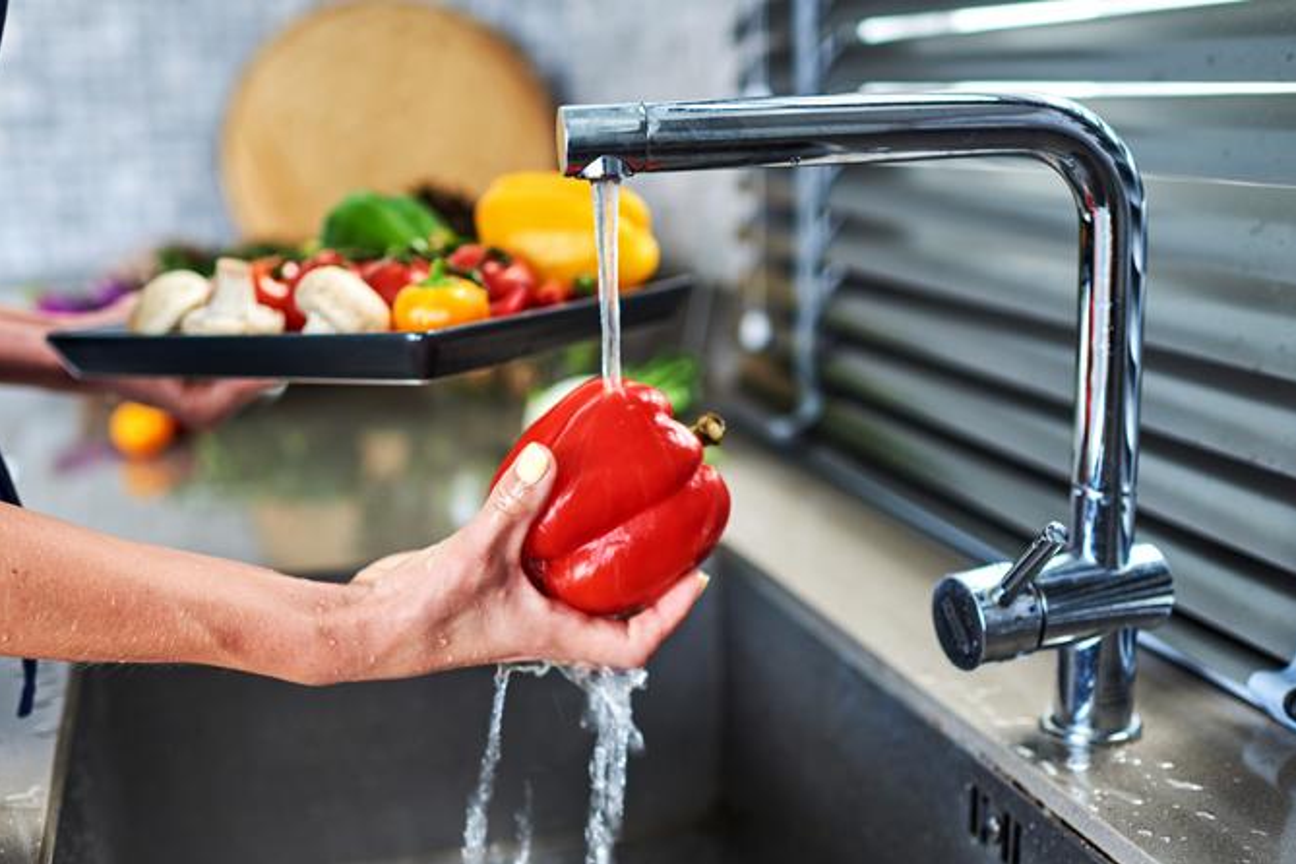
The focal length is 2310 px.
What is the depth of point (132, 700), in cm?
131.9
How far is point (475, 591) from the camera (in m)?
0.955
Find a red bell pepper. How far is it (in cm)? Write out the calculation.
Pixel: (622, 498)
Edge pixels: (599, 615), (642, 384)
Size in pixels = sqrt((642 - 599)**2 + (615 - 384)**2) = 235 px
True size ~ 9.9 cm
Depth = focal length * true size / size in pixels = 2310 * 9.9 / 235 = 97.3 cm
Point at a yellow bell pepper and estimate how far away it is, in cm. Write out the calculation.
Pixel: (562, 227)
Edge pixels: (477, 204), (659, 254)
Size in pixels = sqrt((659 - 477)**2 + (254 - 204)**2) = 189 px
True size ~ 9.9 cm
Depth = focal length * true size / size in pixels = 2310 * 9.9 / 189 = 121.0 cm
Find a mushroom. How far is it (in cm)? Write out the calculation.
Pixel: (233, 305)
Edge pixels: (183, 316), (279, 310)
Size in pixels = sqrt((279 - 183)**2 + (316 - 310)**2) = 96 px
True size ~ 4.9 cm
Depth = focal length * true size / size in pixels = 2310 * 4.9 / 96 = 117.9 cm
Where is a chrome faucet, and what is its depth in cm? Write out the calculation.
Pixel: (1105, 355)
Edge pixels: (820, 99), (1134, 733)
Size in pixels = sqrt((1134 - 820)**2 + (733 - 99)**2) = 707 px
True size ~ 31.4 cm
Depth = focal length * true size / size in pixels = 2310 * 31.4 / 707 = 102.6 cm
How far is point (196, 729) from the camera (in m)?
1.340
